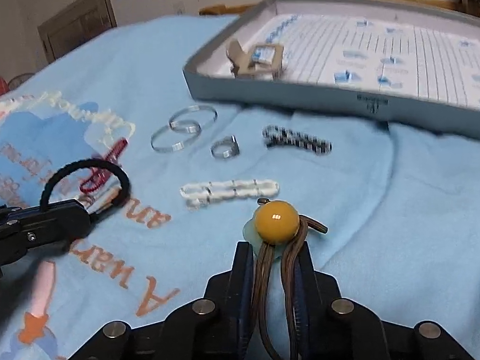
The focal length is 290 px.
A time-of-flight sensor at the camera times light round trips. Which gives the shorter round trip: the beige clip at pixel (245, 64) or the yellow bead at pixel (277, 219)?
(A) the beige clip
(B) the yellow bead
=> B
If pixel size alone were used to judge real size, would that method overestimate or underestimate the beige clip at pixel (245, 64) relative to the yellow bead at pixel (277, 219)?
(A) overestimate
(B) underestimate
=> B
